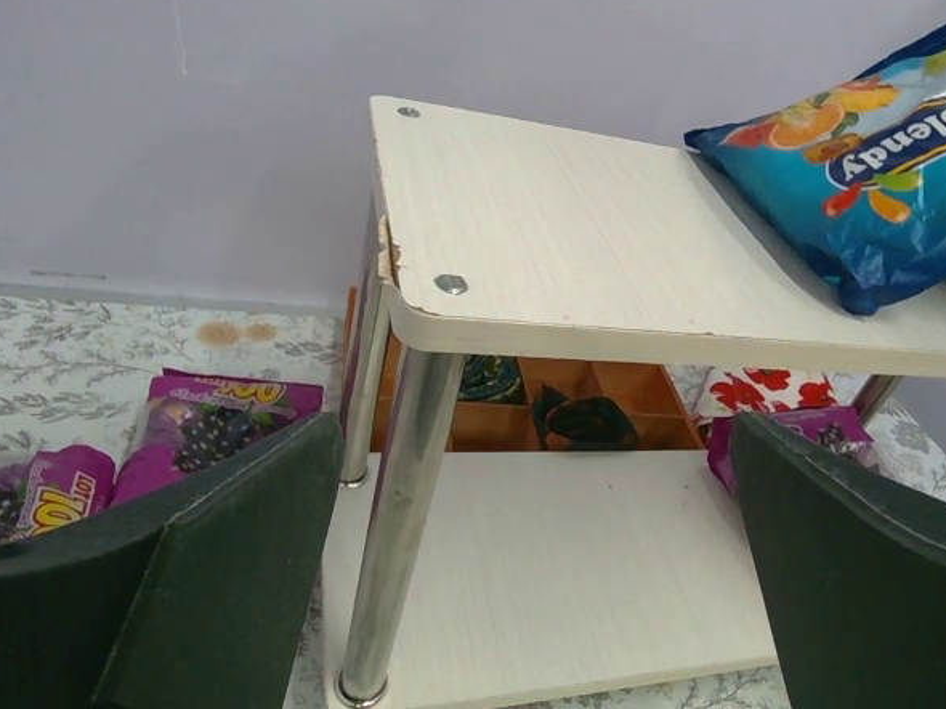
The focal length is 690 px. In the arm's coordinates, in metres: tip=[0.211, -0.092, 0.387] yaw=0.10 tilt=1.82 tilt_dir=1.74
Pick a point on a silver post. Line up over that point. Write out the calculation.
Silver post: at (430, 371)
Going straight down, the gripper lands: below the image
Offset right in the image ≈ -0.025 m
Offset up in the image ≈ 0.087 m
Image right, in the arm's axes = (cos(yaw), sin(yaw)) = (cos(0.10), sin(0.10)) = (0.995, 0.100)
Image up, in the arm's axes = (-sin(yaw), cos(yaw)) = (-0.100, 0.995)
Move = offset right × image right + offset up × image up = -0.025 × (0.995, 0.100) + 0.087 × (-0.100, 0.995) = (-0.034, 0.084) m
Goal = tip + move = (0.211, -0.092) + (-0.034, 0.084) = (0.177, -0.008) m
Length of the move = √((-0.034)² + 0.084²) = 0.091 m
Lined up before the move (within 0.02 m)? 0.091 ≥ 0.02, so no
